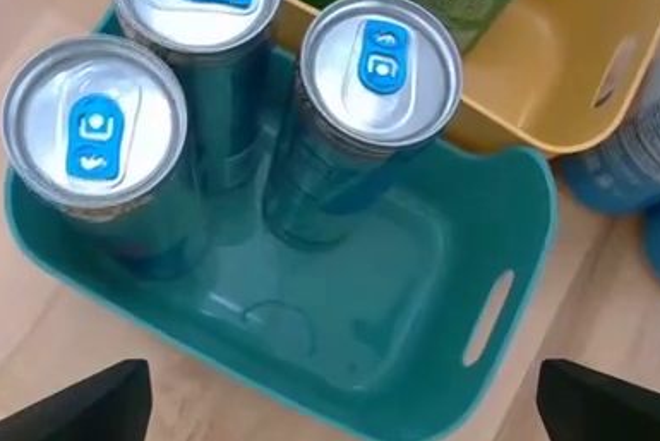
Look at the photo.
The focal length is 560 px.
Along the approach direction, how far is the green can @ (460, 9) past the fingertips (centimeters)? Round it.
20 centimeters.

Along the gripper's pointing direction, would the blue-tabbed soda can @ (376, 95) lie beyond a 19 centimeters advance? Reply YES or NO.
NO

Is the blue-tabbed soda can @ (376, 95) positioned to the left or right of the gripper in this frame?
Right, no doubt.

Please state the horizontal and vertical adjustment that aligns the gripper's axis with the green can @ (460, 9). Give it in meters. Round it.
The in-plane displacement from the gripper axis to the green can @ (460, 9) amounts to 0.07 meters to the right and 0.09 meters up.

